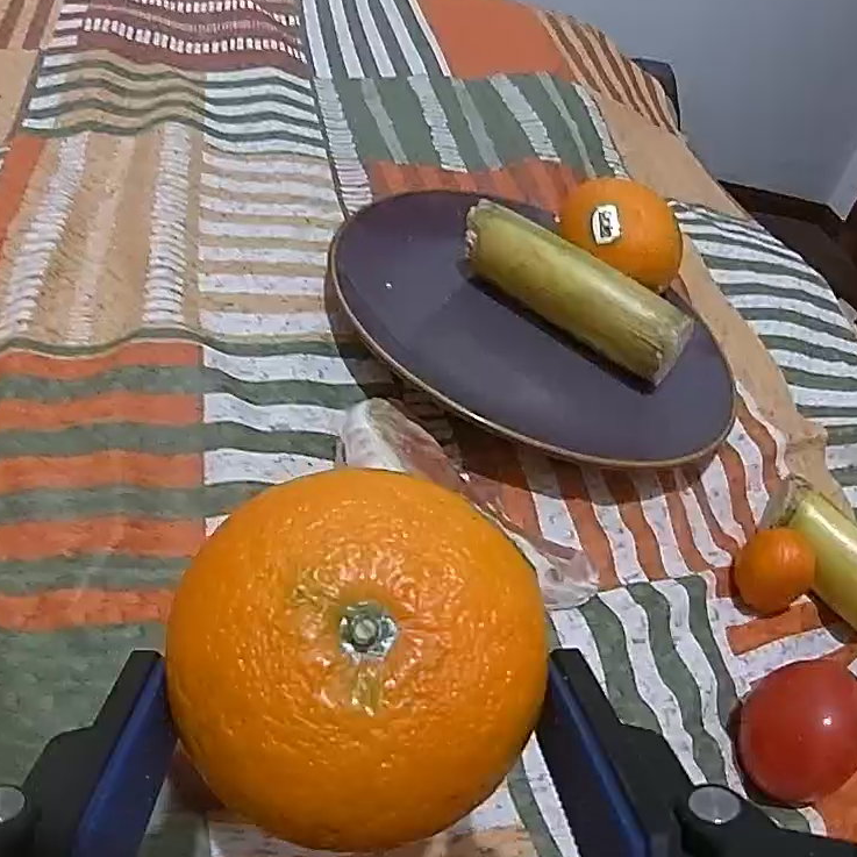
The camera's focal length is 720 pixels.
Which way, right or left, would the orange at pixel x=355, y=642 travel in the picture if someone kicked it straight away from the tomato at pixel x=807, y=715?
Answer: Left
Which side of the tomato at pixel x=807, y=715 would I tap, right or left as seen in the image, to move it closer to the orange at pixel x=355, y=642?
Answer: Right
Assuming the tomato at pixel x=807, y=715 and the orange at pixel x=355, y=642 were identical in real size, which would cover fewer pixels, the orange at pixel x=355, y=642 or the tomato at pixel x=807, y=715?
Answer: The tomato
